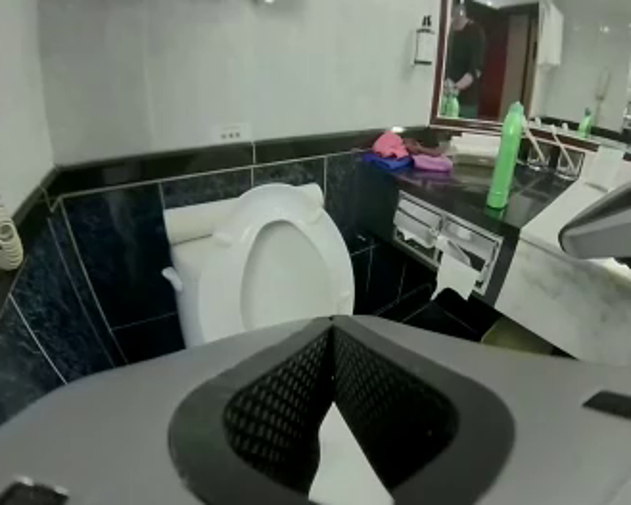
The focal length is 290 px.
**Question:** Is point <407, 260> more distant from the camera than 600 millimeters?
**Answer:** yes

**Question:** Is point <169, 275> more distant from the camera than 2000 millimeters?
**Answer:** no

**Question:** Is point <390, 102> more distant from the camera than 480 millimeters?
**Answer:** yes

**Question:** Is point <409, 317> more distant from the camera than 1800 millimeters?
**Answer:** no

